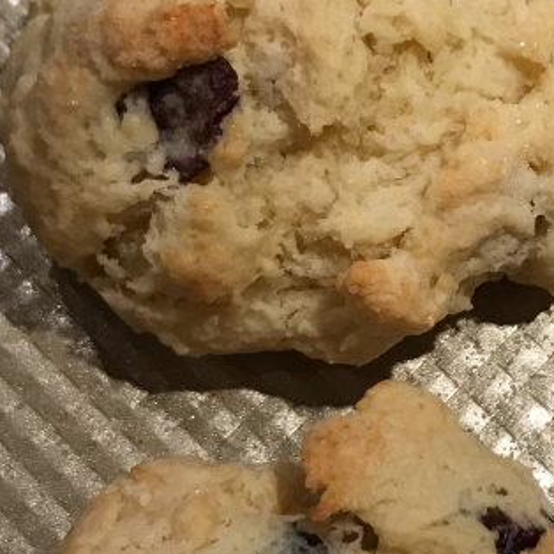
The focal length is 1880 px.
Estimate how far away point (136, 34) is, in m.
0.198
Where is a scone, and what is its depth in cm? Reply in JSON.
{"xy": [329, 76], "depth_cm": 19.8}
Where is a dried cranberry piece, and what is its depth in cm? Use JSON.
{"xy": [191, 112], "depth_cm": 20.1}
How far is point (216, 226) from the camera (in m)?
0.200
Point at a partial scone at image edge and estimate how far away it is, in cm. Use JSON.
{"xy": [346, 551], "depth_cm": 18.8}
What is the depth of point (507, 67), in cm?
20.7
